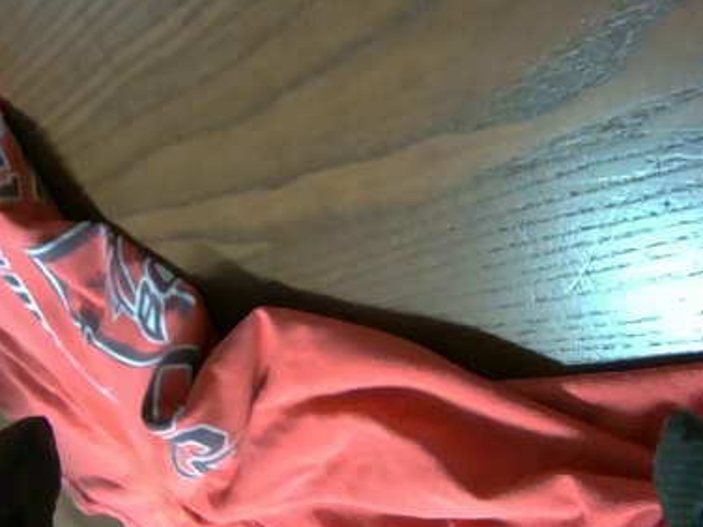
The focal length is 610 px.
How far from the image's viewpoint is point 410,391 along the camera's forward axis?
21.1cm

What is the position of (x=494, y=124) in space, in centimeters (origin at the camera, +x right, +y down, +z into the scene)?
(3.7, -3.6, 15.6)

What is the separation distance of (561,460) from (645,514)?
1.02 inches

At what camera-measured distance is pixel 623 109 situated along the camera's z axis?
0.450 feet

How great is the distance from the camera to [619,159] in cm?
14.4

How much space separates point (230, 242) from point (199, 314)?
0.042 meters

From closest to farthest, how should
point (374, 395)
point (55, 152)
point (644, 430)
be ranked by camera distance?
point (644, 430) → point (374, 395) → point (55, 152)

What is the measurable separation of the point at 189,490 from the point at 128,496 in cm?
14.8

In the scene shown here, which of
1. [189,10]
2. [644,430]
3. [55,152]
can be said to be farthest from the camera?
[55,152]

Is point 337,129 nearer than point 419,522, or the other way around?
point 337,129

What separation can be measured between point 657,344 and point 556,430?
0.038 metres

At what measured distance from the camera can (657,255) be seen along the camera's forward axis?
0.151m

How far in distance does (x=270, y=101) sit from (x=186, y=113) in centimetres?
4.1

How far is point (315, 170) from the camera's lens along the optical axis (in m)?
0.198

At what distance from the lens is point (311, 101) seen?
0.604 feet

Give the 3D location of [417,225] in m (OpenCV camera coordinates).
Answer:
(0.020, -0.012, 0.187)

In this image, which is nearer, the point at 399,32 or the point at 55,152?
the point at 399,32

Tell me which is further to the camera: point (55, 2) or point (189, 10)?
point (55, 2)

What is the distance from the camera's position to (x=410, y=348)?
0.675 feet

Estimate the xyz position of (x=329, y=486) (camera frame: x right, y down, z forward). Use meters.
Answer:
(-0.009, 0.095, 0.261)

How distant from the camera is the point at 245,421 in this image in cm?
25.9

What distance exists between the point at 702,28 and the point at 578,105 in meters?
0.029

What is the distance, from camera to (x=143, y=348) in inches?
10.99
